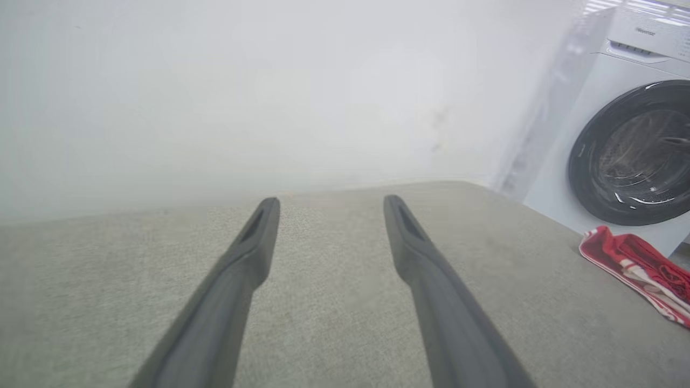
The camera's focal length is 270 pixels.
| sensor-to-garment at (x=636, y=263) distance | 32.8 centimeters |
| the spot at (x=536, y=370) z-depth | 18.6 centimeters |
| viewer distance to the spot at (x=263, y=373) | 15.6 centimeters |
| farther from viewpoint the spot at (x=607, y=311) vs the spot at (x=418, y=238) | the spot at (x=607, y=311) |
